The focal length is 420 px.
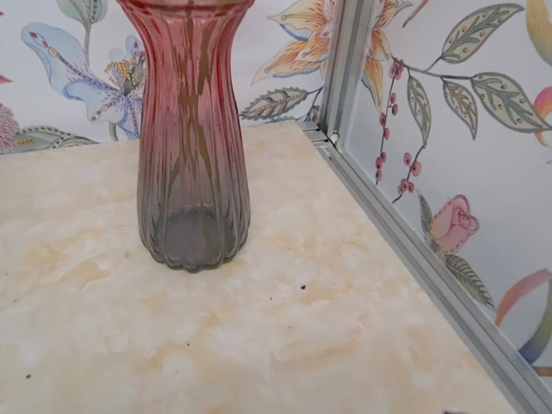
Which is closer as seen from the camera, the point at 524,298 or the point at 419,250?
the point at 524,298

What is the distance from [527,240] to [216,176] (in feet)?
0.90

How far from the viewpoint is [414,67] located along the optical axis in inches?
19.15

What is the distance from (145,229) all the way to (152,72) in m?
0.13

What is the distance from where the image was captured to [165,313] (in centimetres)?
33.6

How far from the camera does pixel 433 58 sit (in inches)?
17.96

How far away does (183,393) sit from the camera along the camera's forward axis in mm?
287

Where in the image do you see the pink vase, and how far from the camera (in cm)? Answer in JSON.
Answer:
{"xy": [192, 125], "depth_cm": 30.3}

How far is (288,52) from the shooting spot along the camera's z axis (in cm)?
57.4

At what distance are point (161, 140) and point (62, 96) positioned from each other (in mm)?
266

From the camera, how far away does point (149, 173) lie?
1.088 feet

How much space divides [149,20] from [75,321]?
218 mm

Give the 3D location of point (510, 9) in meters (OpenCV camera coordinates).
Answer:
(0.193, -0.152, 0.367)

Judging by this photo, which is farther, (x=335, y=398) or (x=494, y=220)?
(x=494, y=220)

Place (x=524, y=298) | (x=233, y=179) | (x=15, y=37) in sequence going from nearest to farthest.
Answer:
(x=233, y=179), (x=524, y=298), (x=15, y=37)

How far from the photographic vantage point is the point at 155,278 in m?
0.36

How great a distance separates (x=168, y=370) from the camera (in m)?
0.30

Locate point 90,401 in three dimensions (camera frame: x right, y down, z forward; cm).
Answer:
(-12.8, 12.4, 27.4)
